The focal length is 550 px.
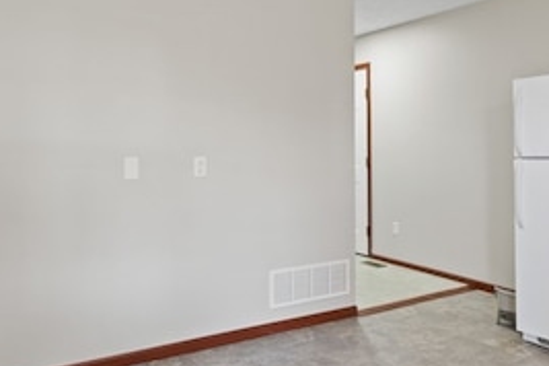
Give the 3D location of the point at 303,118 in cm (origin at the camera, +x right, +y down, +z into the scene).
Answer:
(21, -46, 382)

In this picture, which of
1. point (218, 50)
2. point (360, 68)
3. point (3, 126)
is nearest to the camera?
point (3, 126)

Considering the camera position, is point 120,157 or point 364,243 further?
point 364,243

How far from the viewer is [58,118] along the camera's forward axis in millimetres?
2976

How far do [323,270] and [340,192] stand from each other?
1.90 feet

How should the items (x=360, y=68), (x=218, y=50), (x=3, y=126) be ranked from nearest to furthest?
(x=3, y=126)
(x=218, y=50)
(x=360, y=68)

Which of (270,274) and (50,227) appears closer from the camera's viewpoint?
(50,227)

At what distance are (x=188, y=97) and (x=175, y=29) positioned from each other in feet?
1.36

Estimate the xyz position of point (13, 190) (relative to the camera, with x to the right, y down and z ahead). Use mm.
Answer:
(-1350, 29, 2883)

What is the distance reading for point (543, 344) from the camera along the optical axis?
3395mm

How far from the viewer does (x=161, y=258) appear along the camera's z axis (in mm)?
3312

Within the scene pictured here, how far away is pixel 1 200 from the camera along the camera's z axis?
286cm

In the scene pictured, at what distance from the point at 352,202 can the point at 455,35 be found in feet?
6.36

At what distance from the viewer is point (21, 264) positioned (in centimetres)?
292

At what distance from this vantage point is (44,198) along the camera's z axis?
9.71 feet

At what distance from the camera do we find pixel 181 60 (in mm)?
3313

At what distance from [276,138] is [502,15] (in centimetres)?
225

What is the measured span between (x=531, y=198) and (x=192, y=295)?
7.24ft

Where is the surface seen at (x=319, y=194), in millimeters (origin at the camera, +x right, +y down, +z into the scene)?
(329, 72, 3923)

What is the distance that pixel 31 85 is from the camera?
289 cm

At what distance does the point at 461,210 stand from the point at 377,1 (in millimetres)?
1989

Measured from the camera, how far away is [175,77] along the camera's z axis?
3300 mm

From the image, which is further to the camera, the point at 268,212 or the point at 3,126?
the point at 268,212
